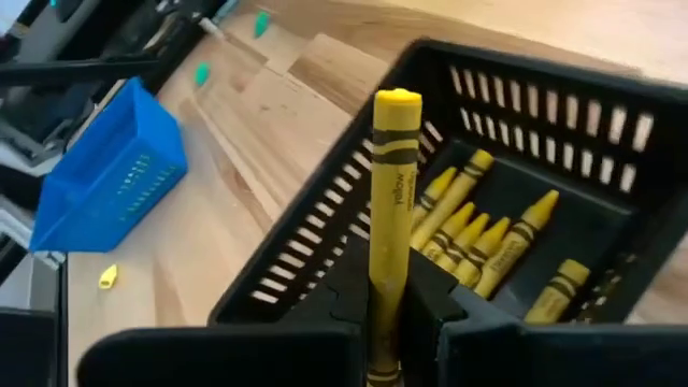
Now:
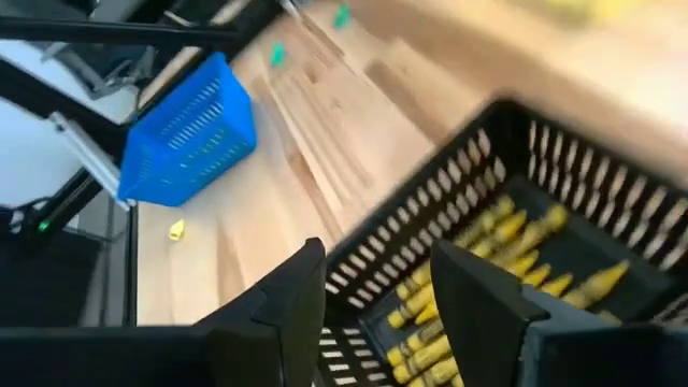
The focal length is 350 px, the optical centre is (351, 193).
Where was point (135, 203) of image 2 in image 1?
[65, 259]
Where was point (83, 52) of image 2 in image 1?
[16, 120]
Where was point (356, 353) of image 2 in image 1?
hidden
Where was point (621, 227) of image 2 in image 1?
[568, 160]
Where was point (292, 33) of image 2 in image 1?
[216, 51]
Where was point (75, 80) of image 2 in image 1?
[10, 150]
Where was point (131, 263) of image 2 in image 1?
[61, 326]
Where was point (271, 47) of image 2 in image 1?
[196, 69]
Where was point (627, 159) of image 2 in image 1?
[553, 71]
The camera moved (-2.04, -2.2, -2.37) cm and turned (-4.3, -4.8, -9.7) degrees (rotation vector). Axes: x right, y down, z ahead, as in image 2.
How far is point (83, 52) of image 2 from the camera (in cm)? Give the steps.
Match in image 1: (16, 120)
Lens distortion: small
Corrected for the turn = (16, 120) rotated by (4.3, 4.8, 9.7) degrees = (79, 48)
Disparity in x = 79 - 83 = -4 px, too small to triangulate
Depth by eye ≈ 210.0 cm
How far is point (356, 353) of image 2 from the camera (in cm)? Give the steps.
Match in image 1: hidden, so can't triangulate
Depth by eye ≈ 18.0 cm
